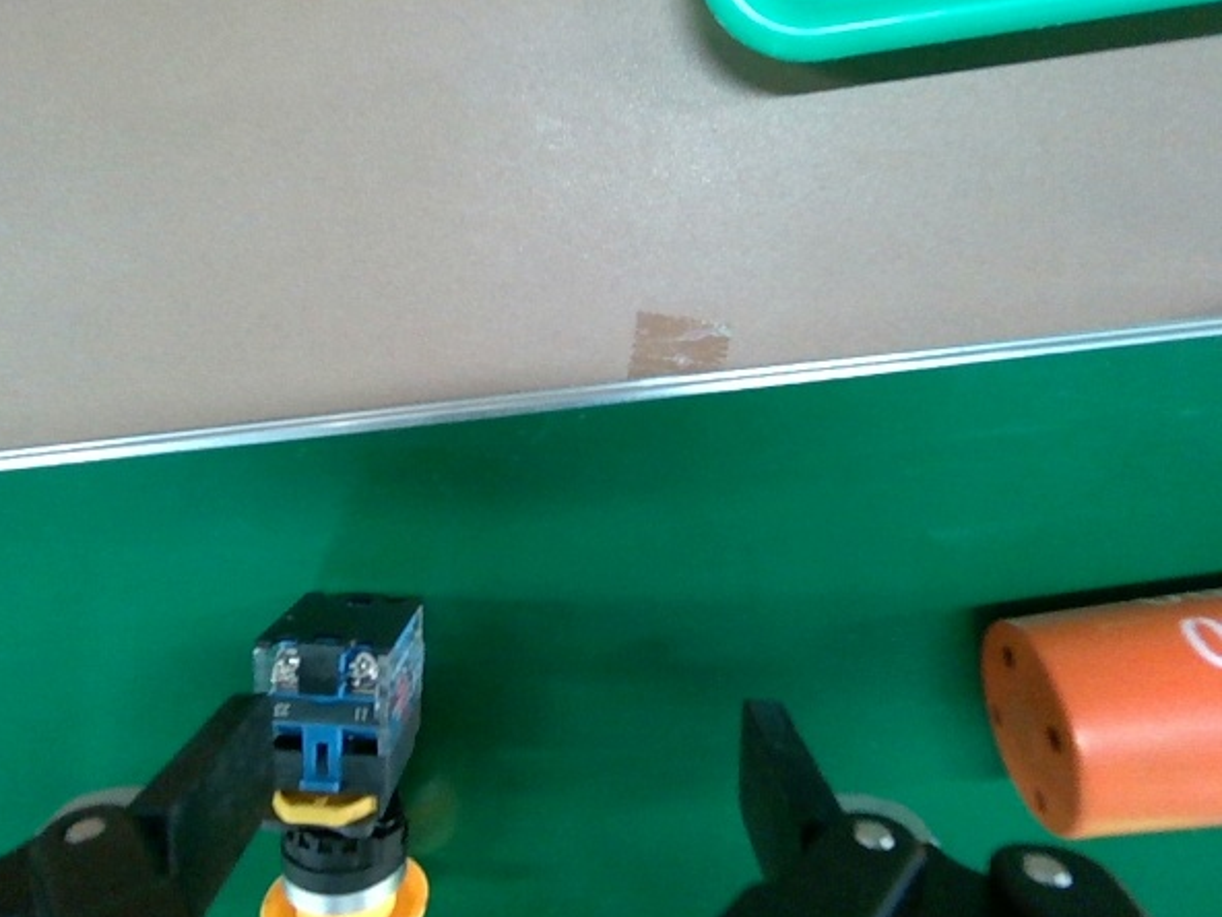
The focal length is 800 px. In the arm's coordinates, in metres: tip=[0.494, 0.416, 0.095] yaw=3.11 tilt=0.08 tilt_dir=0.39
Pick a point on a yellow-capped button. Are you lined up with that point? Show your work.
Yellow-capped button: at (339, 730)
Going straight down, the gripper lands at: (532, 653)
Gap right in the picture: about -0.035 m
Gap up in the picture: about 0.000 m
Picture right, in the arm's axes = (cos(yaw), sin(yaw)) = (cos(3.11), sin(3.11)) = (-1.000, 0.032)
Picture up, in the arm's axes = (-sin(yaw), cos(yaw)) = (-0.032, -1.000)
Move = gap right * picture right + gap up * picture up = -0.035 * (-1.000, 0.032) + 0.000 * (-0.032, -1.000) = (0.035, -0.001) m
New position = tip + move = (0.494, 0.416) + (0.035, -0.001) = (0.529, 0.415) m
Distance to move = sqrt(0.035^2 + (-0.001)^2) = 0.035 m
Lined up (within 0.02 m)? 0.035 >= 0.02, so no
